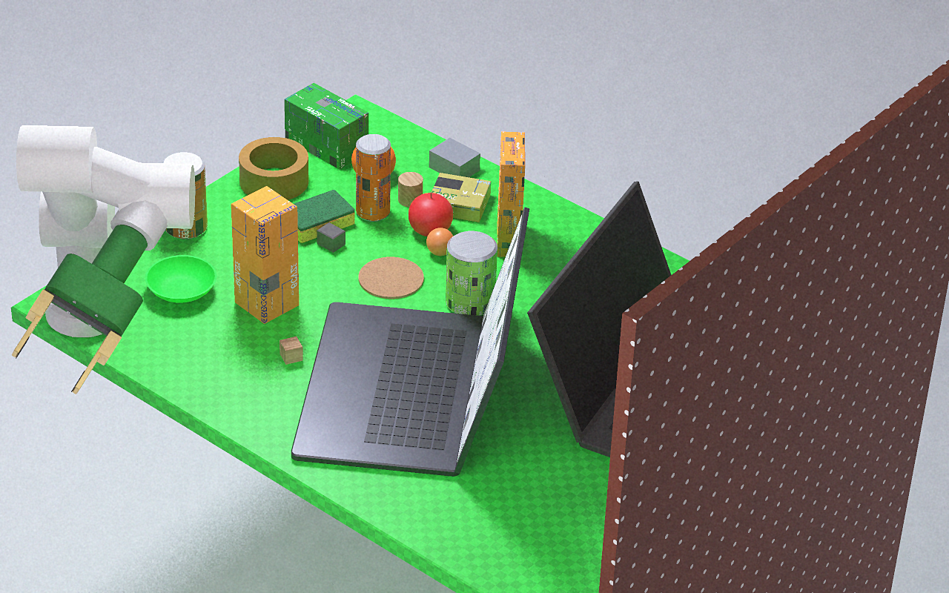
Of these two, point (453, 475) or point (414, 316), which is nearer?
point (453, 475)

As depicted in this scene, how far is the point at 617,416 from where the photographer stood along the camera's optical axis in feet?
9.419

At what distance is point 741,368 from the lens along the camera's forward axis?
305.6cm

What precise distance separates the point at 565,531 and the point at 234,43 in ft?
8.082

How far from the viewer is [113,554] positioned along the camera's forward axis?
4253mm

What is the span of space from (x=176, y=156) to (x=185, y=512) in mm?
820

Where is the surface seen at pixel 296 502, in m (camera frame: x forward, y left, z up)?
(4.369, 0.313, -0.361)

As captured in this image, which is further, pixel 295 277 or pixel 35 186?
pixel 295 277

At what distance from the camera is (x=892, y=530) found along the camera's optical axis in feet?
12.342

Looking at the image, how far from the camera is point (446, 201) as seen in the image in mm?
3811

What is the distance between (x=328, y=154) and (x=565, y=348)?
71.3cm

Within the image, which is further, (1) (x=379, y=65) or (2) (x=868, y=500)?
(1) (x=379, y=65)

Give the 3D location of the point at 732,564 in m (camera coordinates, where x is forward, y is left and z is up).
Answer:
(3.306, -0.342, -0.356)

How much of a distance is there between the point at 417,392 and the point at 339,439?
0.147 m

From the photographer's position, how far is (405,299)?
3710mm

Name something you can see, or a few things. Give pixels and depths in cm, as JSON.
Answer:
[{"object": "sponge", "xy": [322, 214], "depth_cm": 382.1}, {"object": "ball", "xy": [438, 241], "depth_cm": 376.7}]

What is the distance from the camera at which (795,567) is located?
3501 mm

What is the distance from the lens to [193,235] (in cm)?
380.4
